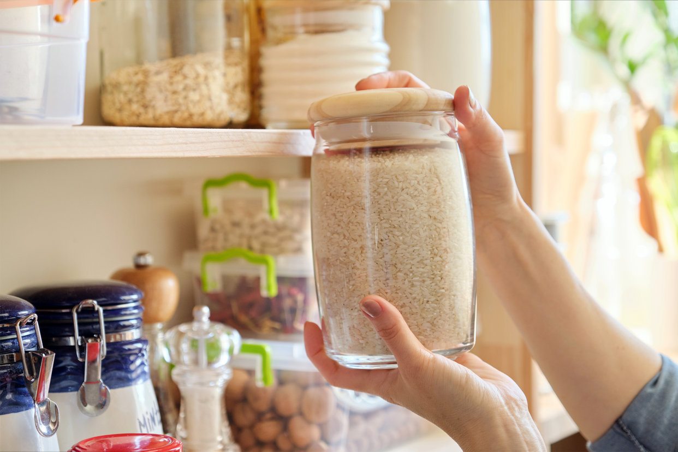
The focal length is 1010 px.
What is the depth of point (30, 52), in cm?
70.3
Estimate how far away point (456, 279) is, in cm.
76.2
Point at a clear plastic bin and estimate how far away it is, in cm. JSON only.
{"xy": [255, 292], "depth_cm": 101.0}
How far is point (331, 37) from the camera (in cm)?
87.9
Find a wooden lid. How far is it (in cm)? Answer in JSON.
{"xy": [381, 103], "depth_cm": 73.9}
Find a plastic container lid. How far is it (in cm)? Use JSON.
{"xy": [252, 269], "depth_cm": 99.9}
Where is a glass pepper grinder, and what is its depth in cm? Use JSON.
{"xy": [154, 331], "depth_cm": 93.7}
